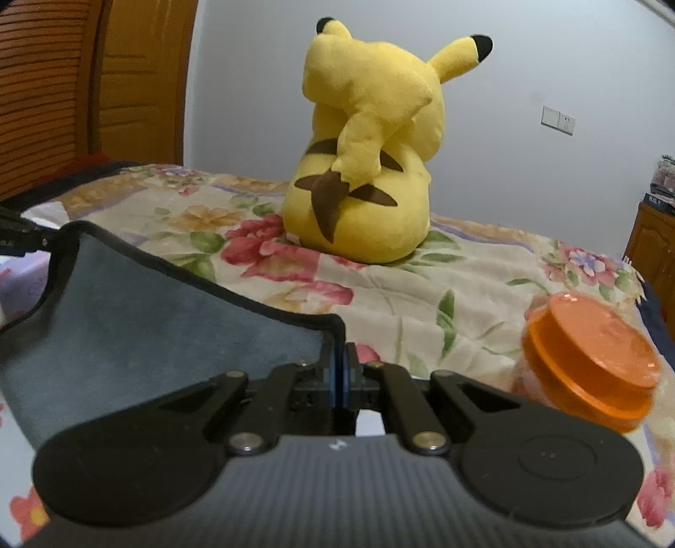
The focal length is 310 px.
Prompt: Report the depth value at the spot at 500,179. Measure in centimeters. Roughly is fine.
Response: 125 centimeters from the camera.

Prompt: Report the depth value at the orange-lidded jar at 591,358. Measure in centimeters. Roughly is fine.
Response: 9 centimeters from the camera.

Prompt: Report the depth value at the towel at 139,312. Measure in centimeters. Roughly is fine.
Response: 18 centimeters from the camera.

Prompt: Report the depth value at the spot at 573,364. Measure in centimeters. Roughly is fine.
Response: 9 centimeters from the camera.

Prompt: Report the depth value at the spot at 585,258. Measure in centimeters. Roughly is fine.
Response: 59 centimeters from the camera.

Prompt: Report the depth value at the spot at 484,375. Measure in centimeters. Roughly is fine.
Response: 28 centimeters from the camera.

